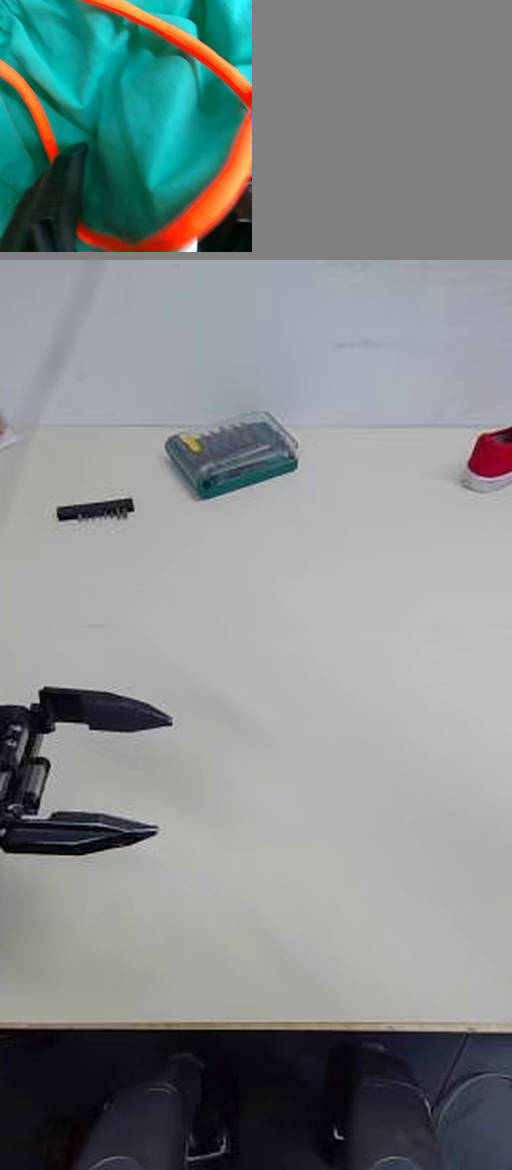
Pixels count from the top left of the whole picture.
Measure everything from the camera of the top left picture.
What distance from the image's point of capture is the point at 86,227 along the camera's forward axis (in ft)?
0.28

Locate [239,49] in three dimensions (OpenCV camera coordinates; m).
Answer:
(0.046, -0.031, 0.085)

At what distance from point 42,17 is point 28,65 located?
0.02 meters

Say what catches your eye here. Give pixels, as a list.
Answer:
- orange drawstring (238, 174)

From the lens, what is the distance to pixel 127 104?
3.22 inches

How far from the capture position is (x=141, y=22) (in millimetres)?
83

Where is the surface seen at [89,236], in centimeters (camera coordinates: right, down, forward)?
(-1.4, 4.3, 8.1)

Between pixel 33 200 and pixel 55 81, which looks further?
pixel 55 81

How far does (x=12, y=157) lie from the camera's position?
94mm

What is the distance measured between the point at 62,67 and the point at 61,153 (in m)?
0.04

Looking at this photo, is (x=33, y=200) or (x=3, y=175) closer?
(x=33, y=200)

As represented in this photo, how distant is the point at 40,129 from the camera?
94 mm

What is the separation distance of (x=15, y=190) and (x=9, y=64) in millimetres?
58

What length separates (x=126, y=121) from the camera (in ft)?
0.26

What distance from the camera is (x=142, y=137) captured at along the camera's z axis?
75mm

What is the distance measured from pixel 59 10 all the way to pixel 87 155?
0.219 feet

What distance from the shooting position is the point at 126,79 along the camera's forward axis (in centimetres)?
8.7
